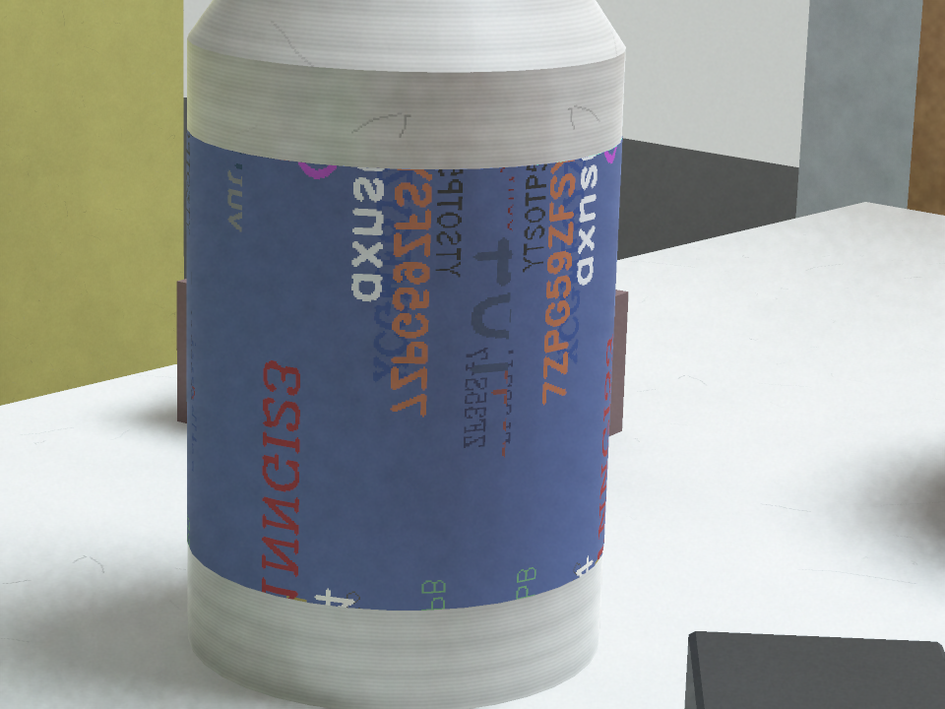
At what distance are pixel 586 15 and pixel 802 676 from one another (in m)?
0.096

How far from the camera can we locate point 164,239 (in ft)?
2.982

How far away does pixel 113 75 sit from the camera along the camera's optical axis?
2.869ft

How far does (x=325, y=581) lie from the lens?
0.327 metres

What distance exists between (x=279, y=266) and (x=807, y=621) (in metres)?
0.106

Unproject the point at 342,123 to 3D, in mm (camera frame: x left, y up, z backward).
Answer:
(17, 30, -311)

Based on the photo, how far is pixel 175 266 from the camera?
3.004 ft

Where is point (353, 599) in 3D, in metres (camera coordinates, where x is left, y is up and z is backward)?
(0.016, -0.033, -0.327)

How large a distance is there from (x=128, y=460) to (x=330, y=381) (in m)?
0.127

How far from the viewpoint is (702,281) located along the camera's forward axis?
0.593 meters

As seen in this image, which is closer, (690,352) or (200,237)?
(200,237)

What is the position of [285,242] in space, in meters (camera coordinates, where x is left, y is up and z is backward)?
(0.025, 0.015, -0.318)

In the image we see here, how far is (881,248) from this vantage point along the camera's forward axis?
636mm

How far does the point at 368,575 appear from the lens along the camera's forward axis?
1.068 ft

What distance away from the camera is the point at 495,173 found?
31.4 cm

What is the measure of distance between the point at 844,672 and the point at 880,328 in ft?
0.886

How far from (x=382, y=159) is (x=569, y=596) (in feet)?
0.232

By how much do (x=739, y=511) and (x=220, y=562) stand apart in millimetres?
116

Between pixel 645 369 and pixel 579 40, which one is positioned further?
pixel 645 369

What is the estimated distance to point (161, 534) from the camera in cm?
40.0
